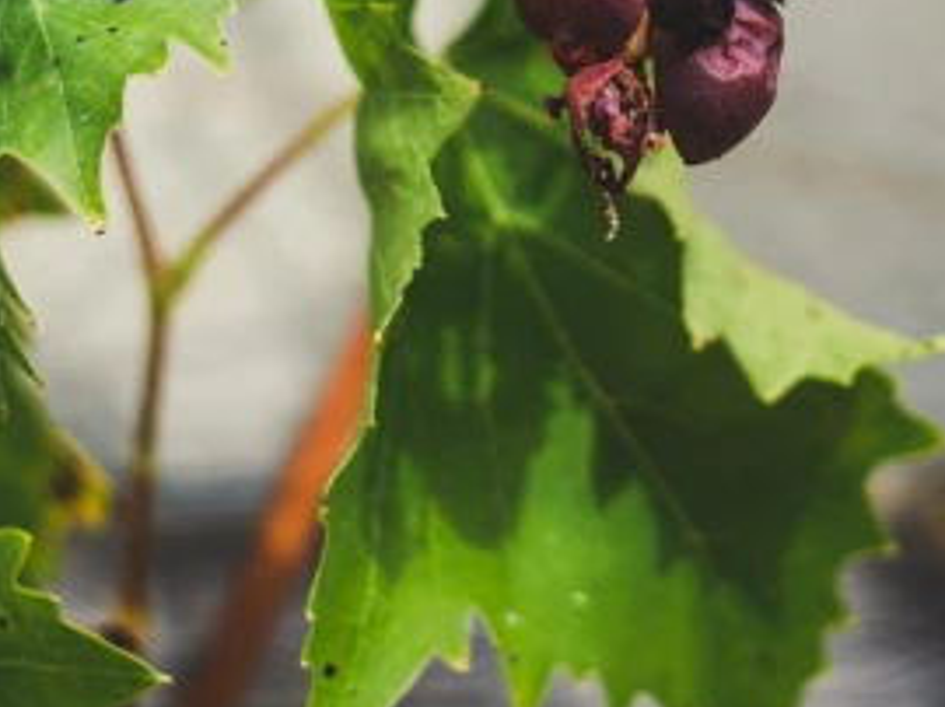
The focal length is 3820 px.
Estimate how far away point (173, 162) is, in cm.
58.0
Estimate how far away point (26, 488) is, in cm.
45.5
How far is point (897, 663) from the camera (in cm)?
54.1
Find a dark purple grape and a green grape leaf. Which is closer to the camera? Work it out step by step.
Dark purple grape: at (719, 82), depth ≈ 35.3 cm
Green grape leaf: at (558, 428), depth ≈ 44.3 cm
Comparison: 35.3 < 44.3
Closer to the camera: dark purple grape
